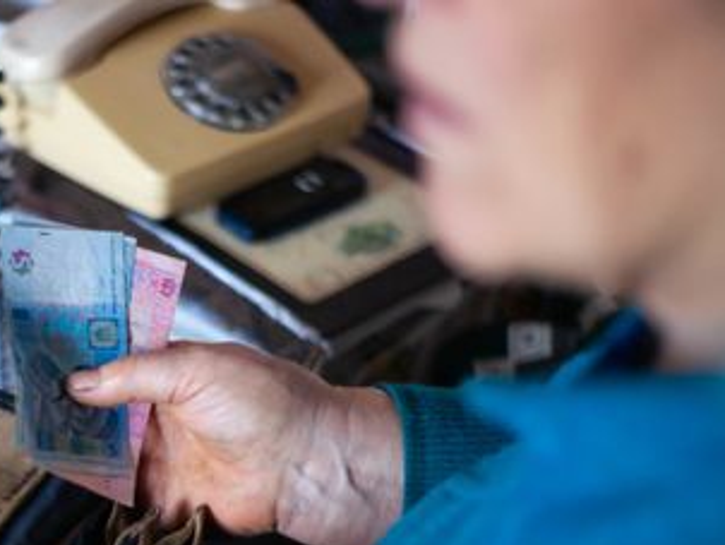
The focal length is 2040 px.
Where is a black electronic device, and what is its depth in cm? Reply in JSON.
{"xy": [291, 200], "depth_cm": 120.6}
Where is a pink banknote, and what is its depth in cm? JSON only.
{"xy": [142, 339], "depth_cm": 102.6}
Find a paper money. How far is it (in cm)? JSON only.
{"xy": [78, 334], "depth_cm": 102.1}
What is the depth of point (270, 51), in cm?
126.1
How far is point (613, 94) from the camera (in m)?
0.720
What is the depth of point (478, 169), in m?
0.763
